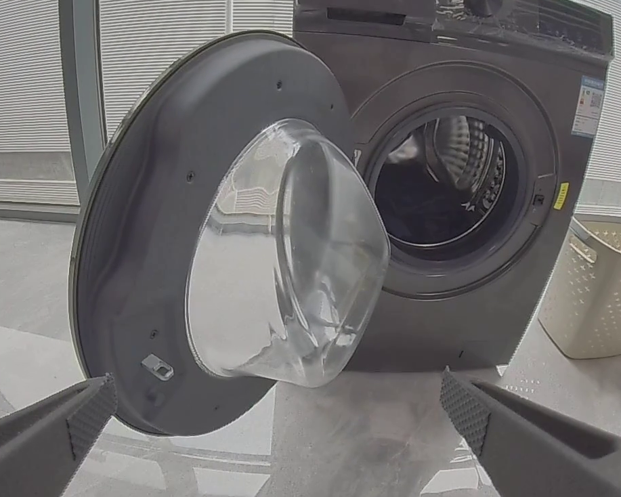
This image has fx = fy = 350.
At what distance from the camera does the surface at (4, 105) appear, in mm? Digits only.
1113
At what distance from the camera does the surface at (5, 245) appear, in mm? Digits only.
1125
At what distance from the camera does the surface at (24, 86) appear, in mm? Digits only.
1080
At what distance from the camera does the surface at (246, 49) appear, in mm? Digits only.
251
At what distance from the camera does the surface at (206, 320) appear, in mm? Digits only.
283
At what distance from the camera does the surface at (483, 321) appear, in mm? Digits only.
764
